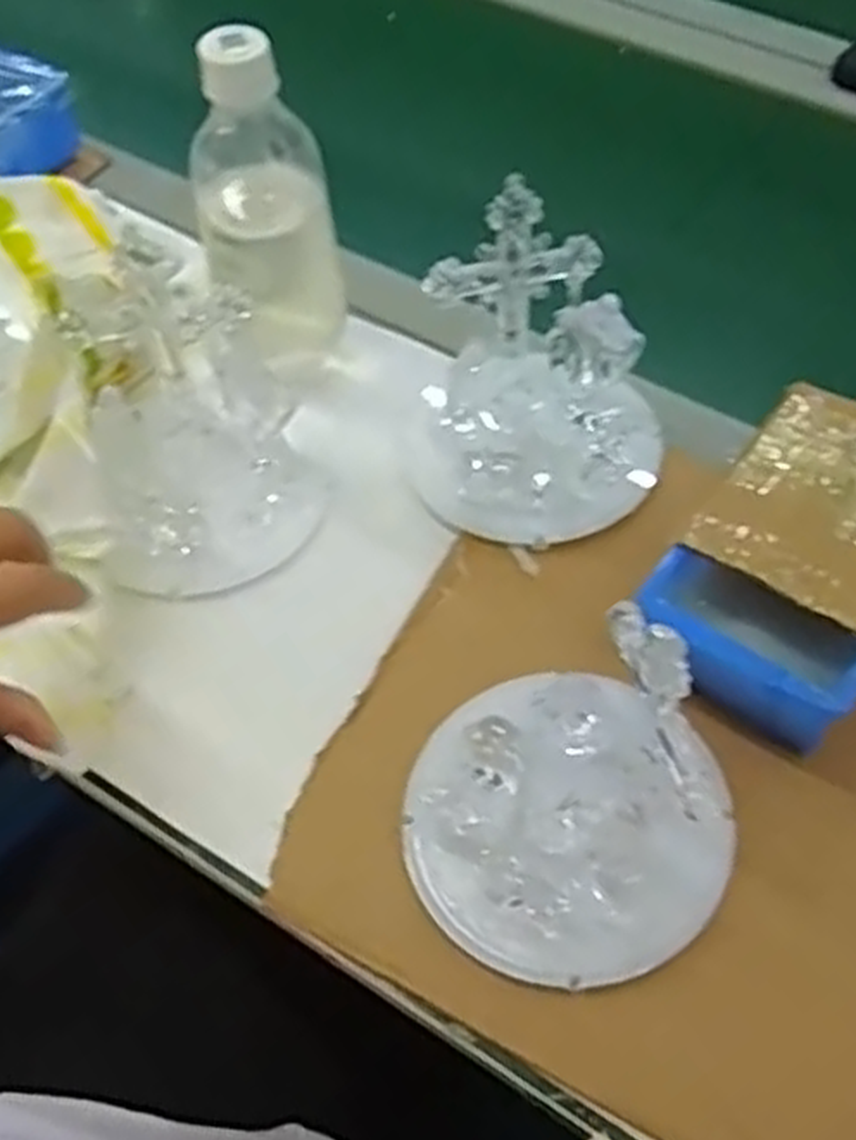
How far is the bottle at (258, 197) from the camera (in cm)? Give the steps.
Endpoints: (231, 24), (291, 371)
Actual size ~ 17.0 cm
Size in the image = sqrt((291 - 231)**2 + (371 - 24)**2) = 352 px
Focal length ~ 1070 px
Distance = focal length * actual size / size in the image = 1070 * 17.0 / 352 = 51.7 cm
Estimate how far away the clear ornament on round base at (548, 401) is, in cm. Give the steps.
Endpoints: (520, 174), (520, 548)
Actual size ~ 17.8 cm
Size in the image = 548 - 174 = 374 px
Distance = focal length * actual size / size in the image = 1070 * 17.8 / 374 = 50.9 cm
